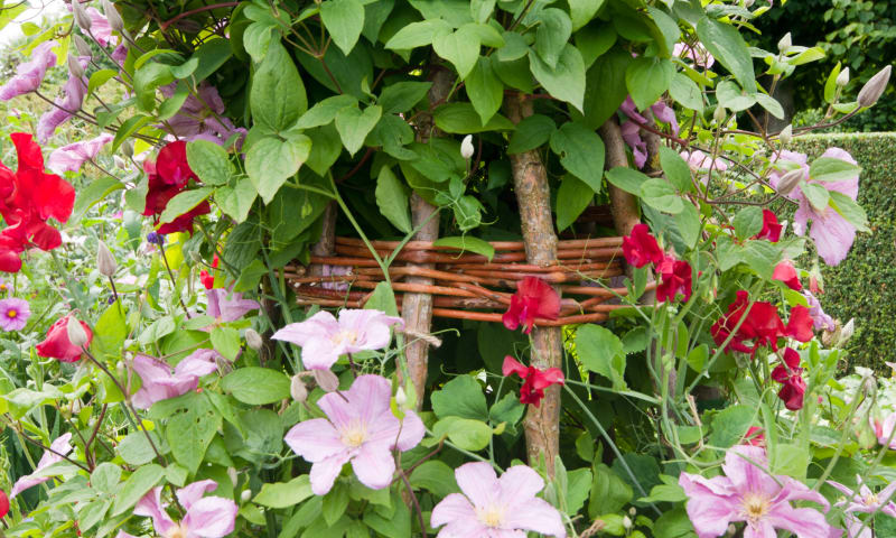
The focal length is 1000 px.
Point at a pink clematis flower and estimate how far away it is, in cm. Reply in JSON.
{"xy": [355, 435], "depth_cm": 75.1}
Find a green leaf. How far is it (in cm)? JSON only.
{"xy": [277, 91], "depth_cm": 81.7}
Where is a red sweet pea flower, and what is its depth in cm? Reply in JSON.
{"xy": [532, 379], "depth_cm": 82.4}
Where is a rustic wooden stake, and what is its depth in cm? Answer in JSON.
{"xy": [538, 254], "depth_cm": 87.0}
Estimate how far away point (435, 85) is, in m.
0.890
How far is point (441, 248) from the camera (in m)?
0.889
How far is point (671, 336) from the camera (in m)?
0.862
